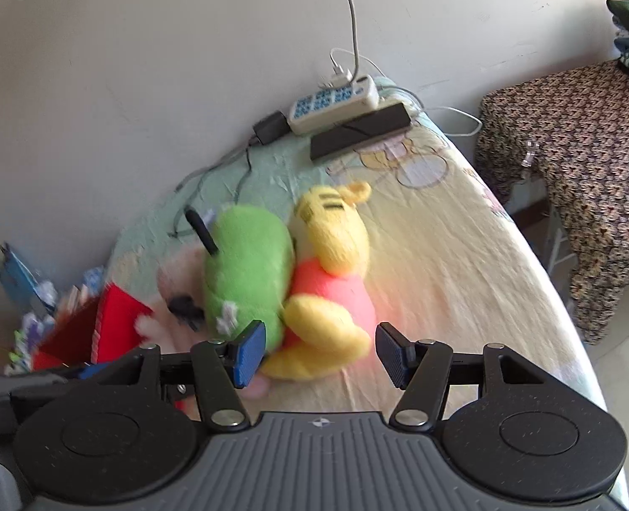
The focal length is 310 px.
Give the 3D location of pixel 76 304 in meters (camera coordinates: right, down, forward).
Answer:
(-0.654, 0.137, 0.674)

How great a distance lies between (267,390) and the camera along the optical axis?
29.7 cm

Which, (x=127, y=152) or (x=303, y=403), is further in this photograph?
(x=127, y=152)

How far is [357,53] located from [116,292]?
57.2cm

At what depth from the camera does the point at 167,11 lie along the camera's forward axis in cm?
40.3

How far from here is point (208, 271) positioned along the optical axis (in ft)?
0.71

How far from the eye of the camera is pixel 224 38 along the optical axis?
471mm

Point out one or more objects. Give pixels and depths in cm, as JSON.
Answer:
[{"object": "red box", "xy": [119, 318], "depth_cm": 31.0}, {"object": "white power strip", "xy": [333, 103], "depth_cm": 49.6}, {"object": "black adapter", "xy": [271, 126], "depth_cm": 56.7}, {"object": "green plush", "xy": [246, 264], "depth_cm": 21.5}, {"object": "patterned cloth", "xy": [582, 153], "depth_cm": 38.1}, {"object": "flat black box", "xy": [359, 131], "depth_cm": 46.0}]

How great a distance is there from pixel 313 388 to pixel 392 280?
0.13 m

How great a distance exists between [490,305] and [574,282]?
296 mm

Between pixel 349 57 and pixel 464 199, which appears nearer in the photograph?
pixel 464 199

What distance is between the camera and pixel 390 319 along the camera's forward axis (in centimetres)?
28.0

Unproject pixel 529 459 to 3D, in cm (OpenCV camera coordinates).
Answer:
(3.8, 3.7, 3.8)

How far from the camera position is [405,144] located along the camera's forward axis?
403mm

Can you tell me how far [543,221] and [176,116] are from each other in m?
1.25

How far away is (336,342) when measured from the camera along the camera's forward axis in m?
0.21

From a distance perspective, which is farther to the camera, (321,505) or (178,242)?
(178,242)

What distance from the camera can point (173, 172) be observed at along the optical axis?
2.183ft
